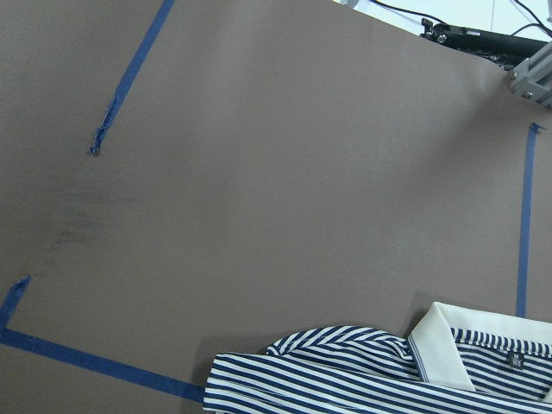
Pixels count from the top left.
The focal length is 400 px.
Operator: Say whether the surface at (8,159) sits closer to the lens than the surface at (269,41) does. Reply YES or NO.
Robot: YES.
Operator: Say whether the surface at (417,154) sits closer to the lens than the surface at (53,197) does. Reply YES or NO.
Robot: NO.
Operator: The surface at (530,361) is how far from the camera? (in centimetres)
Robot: 34.3 cm.
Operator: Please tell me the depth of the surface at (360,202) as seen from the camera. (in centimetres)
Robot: 36.2 cm.
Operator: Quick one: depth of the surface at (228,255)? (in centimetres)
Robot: 32.2 cm.
